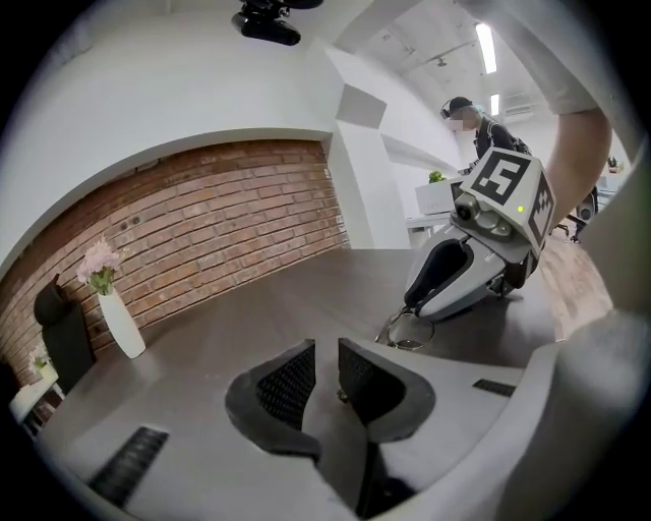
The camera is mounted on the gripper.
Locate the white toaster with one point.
White toaster not visible
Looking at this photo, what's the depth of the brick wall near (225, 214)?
622 millimeters
